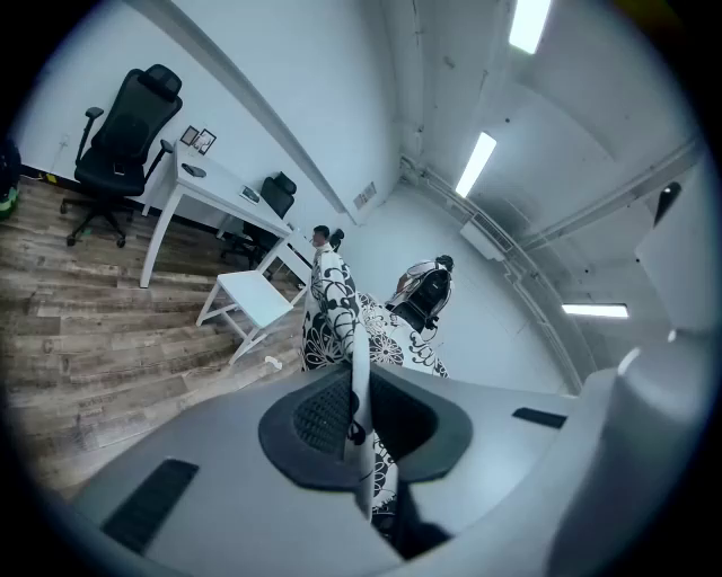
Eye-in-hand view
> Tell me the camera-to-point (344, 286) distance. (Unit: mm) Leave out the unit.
122
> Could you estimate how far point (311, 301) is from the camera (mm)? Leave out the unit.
126
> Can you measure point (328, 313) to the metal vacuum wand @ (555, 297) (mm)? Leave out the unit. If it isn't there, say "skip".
skip
